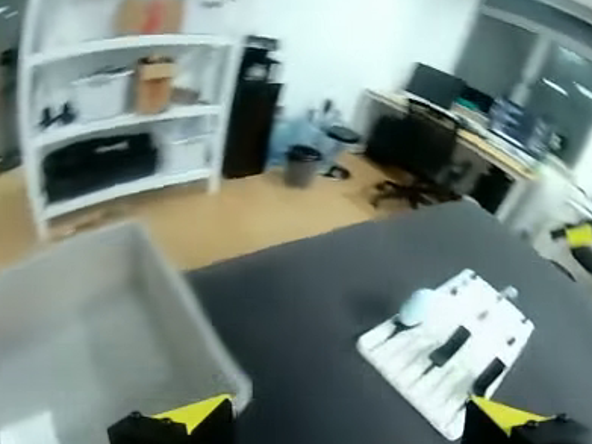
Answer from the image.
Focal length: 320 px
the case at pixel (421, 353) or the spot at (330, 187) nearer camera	case at pixel (421, 353)
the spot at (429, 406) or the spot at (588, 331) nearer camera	spot at (429, 406)
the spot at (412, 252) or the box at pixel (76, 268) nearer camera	box at pixel (76, 268)
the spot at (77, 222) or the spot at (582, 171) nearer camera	spot at (77, 222)
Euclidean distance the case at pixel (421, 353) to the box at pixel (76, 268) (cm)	40.4
